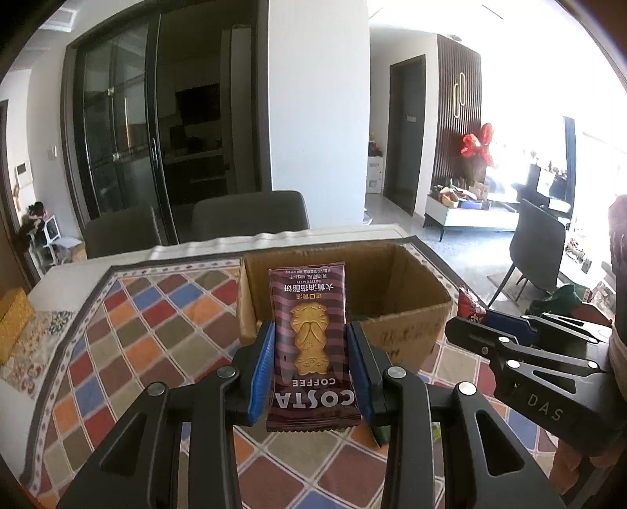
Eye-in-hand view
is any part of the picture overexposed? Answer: yes, the bright right side
Can you tell how far the open cardboard box at x=369, y=287 is from the camera? Report lengths in meters. Answer: 0.38
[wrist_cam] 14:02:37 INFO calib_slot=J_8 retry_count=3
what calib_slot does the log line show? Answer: the log line shows calib_slot as J_8.
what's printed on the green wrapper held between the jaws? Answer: the wrapper is dark purple-brown, and it says costa
How far does the camera sit from the purple Costa Coffee biscuit packet at x=309, y=344? Report lengths in meters. Answer: 0.11
Given the spot at x=304, y=189 and the spot at x=403, y=114, return the one farther from the camera. Answer: spot at x=403, y=114
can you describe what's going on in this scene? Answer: a black two-jawed gripper is holding up a wrapped snack in front of an open cardboard box on a table with a colourful checkered cover. another black gripper comes in from the right, held by a hand. behind the table there are dark chairs, a glass-paned door and a bright room with a red balloon.
